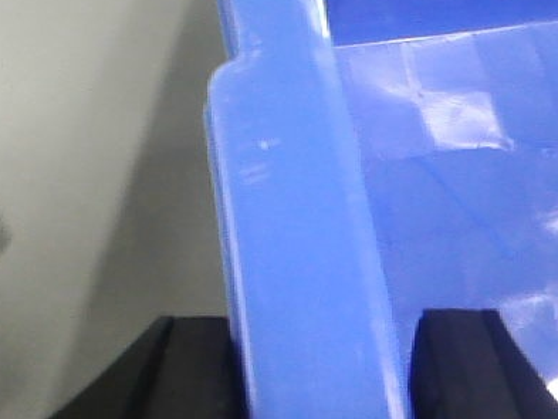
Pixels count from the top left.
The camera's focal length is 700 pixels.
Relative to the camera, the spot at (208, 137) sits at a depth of 5 inches.
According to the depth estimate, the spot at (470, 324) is 4 inches from the camera.
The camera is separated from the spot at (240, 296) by 4 inches.
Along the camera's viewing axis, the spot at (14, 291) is 51 inches out.
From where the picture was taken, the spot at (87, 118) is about 55 inches away.
